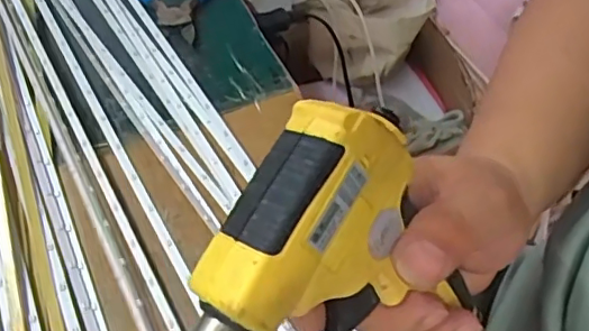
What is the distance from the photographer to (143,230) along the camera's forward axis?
34.6cm

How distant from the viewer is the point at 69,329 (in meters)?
0.310

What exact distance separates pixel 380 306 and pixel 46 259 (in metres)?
0.179

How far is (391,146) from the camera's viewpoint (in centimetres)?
23.2

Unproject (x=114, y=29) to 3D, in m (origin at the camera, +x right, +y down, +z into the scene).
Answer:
(-0.126, -0.095, 0.432)

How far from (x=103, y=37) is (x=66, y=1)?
4.6 centimetres

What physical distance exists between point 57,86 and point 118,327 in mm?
165

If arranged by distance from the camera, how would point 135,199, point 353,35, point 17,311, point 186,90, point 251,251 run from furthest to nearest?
point 353,35 > point 186,90 > point 135,199 > point 17,311 > point 251,251

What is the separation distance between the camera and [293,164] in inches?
8.28

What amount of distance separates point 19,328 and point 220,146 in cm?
15.0

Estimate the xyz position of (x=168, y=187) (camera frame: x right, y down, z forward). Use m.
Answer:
(-0.074, 0.013, 0.366)

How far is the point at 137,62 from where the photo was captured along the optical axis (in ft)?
1.379

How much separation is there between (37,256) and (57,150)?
0.075 meters

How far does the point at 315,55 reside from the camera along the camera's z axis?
0.887m

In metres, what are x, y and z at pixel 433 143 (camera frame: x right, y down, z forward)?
(0.171, -0.028, 0.795)

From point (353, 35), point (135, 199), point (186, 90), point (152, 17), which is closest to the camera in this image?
point (135, 199)

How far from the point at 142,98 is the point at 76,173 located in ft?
0.226

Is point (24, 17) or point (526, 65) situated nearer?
point (526, 65)

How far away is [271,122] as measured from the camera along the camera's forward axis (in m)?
0.400

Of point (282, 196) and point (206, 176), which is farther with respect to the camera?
point (206, 176)

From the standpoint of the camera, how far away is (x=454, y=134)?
78.8 cm

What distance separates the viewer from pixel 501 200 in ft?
0.866

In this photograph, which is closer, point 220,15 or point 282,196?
point 282,196
